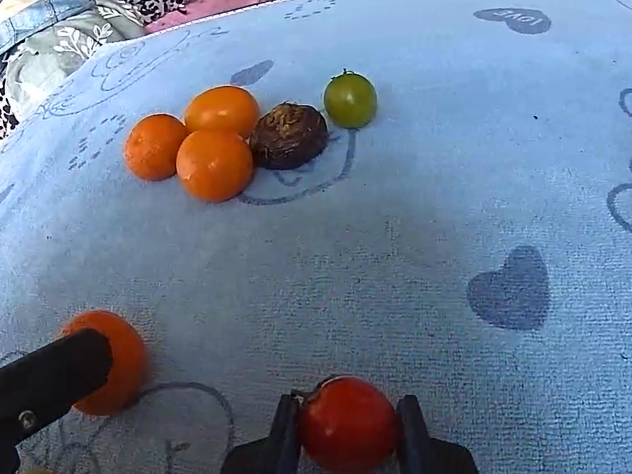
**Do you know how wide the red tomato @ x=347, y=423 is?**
2.6 centimeters.

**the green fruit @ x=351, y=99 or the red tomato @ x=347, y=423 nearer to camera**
The red tomato.

